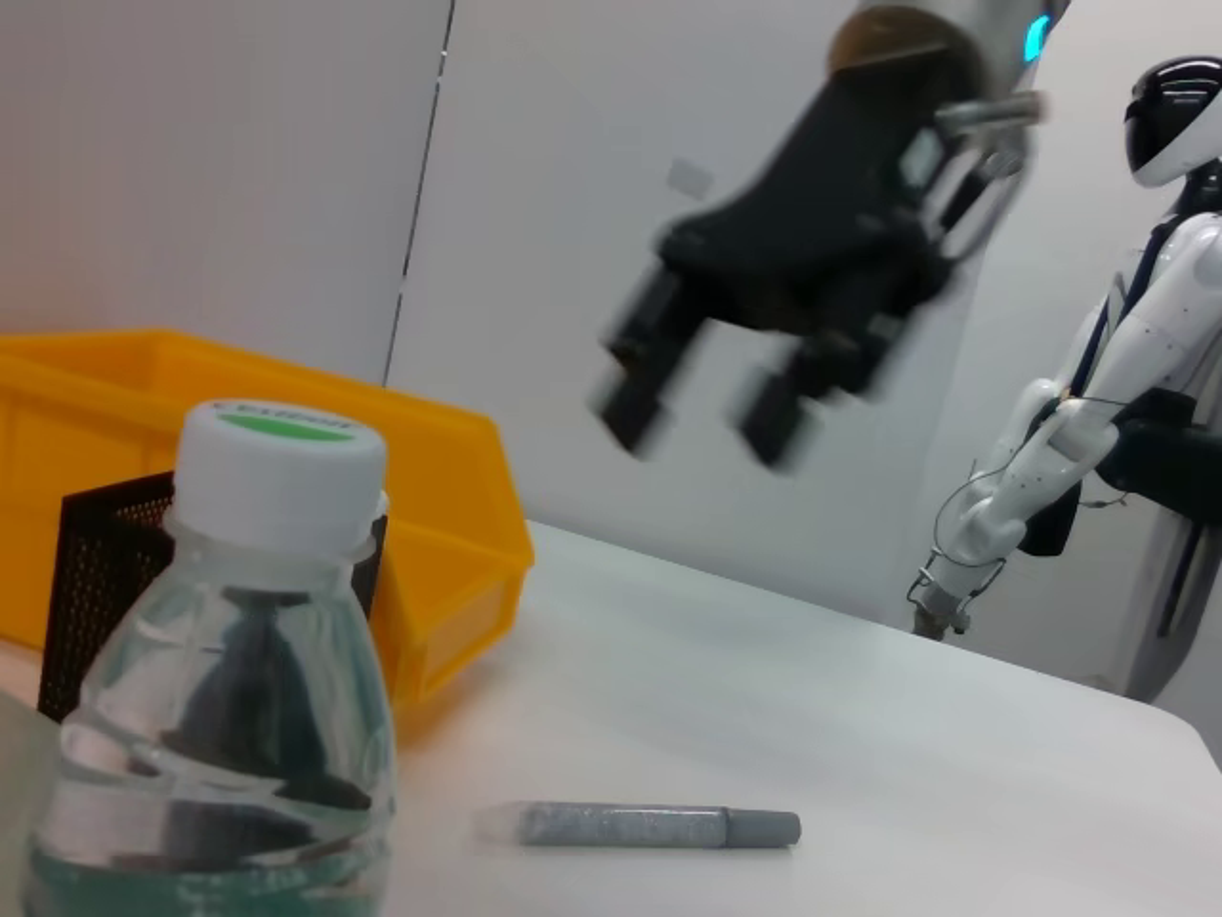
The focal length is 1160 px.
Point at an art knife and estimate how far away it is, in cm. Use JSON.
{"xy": [648, 824], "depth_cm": 43.2}
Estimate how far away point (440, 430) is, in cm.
54.3
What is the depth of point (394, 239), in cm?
83.9
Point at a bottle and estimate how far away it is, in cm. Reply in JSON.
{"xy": [231, 726], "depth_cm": 18.1}
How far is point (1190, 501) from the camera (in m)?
1.822
